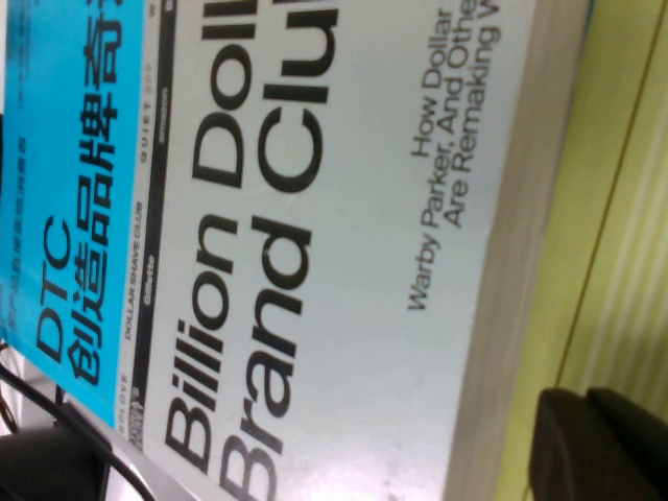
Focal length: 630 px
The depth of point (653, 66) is 4.4 inches.
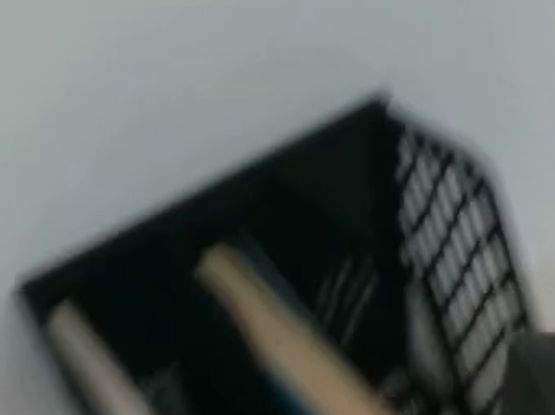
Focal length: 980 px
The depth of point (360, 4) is 22.5 inches.
